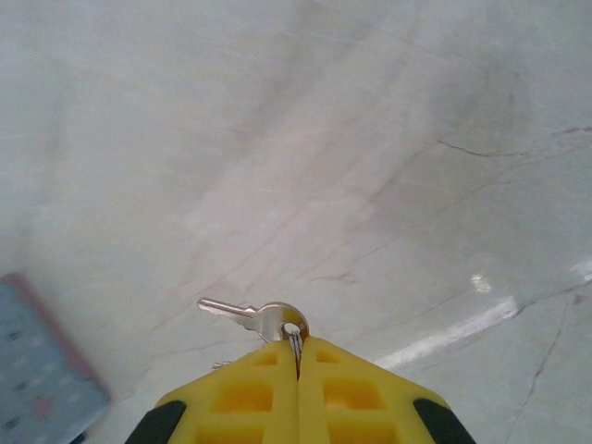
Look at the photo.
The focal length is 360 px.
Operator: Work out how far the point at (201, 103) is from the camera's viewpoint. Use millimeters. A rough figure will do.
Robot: Approximately 157 millimetres.
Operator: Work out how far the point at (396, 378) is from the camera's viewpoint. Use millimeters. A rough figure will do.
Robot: Approximately 70 millimetres.
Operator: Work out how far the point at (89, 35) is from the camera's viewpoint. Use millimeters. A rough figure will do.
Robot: Approximately 171 millimetres.
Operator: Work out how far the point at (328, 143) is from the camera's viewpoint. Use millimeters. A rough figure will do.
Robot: Approximately 140 millimetres.
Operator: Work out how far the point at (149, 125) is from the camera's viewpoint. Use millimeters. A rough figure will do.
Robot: Approximately 173 millimetres.
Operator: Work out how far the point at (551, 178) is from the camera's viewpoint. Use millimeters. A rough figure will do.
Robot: Approximately 114 millimetres.
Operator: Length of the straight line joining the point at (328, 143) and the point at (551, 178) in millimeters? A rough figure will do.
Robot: Approximately 74 millimetres.
